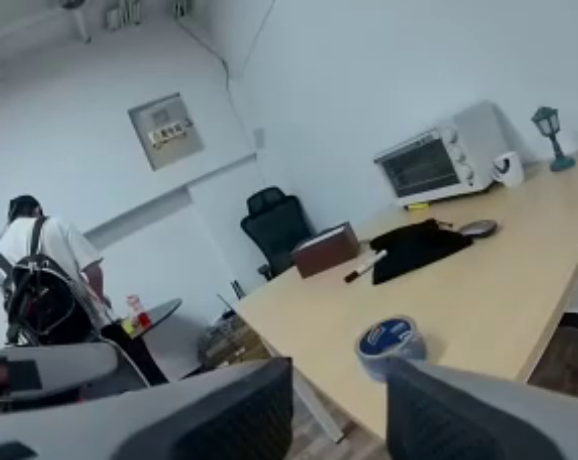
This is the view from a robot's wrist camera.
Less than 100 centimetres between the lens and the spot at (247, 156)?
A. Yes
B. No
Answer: B
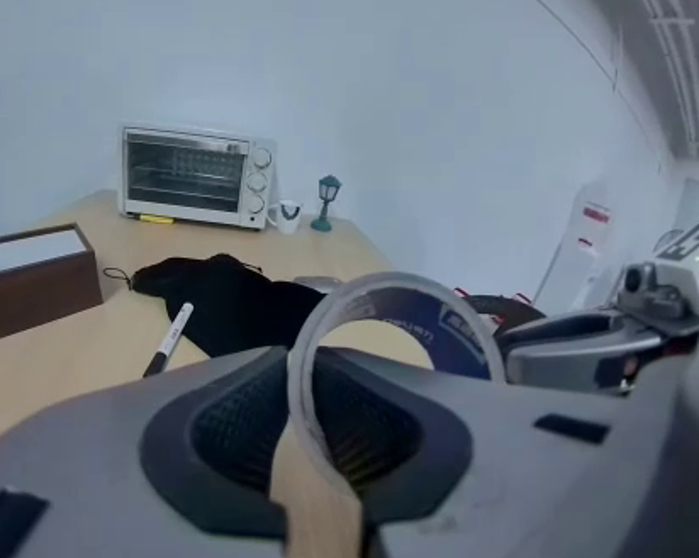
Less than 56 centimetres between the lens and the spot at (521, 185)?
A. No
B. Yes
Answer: A
